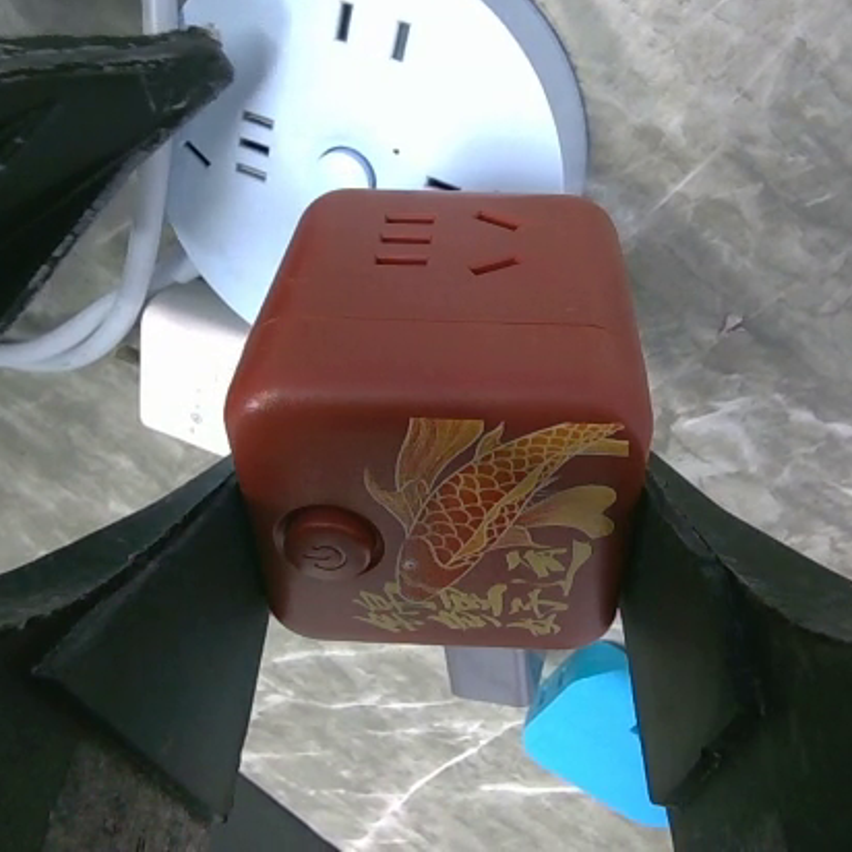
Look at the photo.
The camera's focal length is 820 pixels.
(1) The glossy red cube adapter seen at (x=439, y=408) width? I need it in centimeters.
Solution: 5.4
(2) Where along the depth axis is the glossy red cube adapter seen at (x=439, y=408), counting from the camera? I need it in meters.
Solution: 0.102
